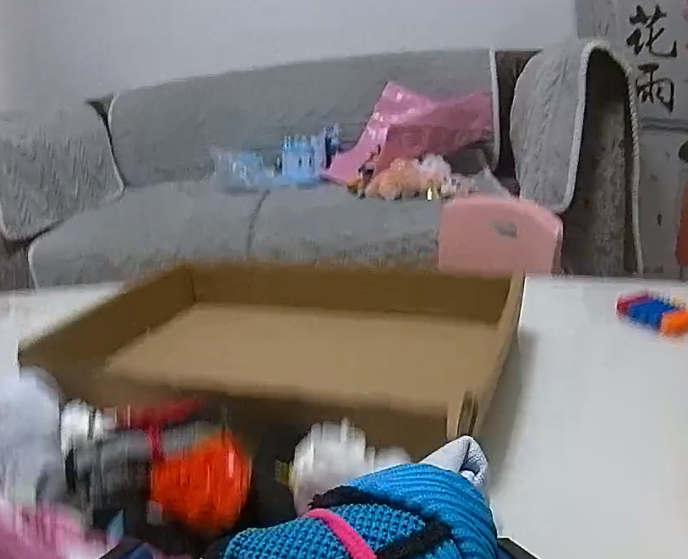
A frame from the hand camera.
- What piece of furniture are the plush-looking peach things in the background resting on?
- The grey sofa
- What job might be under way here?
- Possibly sorting or tidying up small items
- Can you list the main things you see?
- Sofa, cardboard tray, white table, pink chair, colourful blocks, pink plastic bag, mixed soft items
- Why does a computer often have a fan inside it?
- It blows air over the parts to keep them from overheating.
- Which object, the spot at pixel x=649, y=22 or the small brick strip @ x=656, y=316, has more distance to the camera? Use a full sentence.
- Comparing the spot at pixel x=649, y=22 with the small brick strip @ x=656, y=316, the object at greater depth is the spot at pixel x=649, y=22.
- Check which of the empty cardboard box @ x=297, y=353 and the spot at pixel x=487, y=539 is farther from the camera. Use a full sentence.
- Between the empty cardboard box @ x=297, y=353 and the spot at pixel x=487, y=539, the object deeper in the scene is the empty cardboard box @ x=297, y=353.
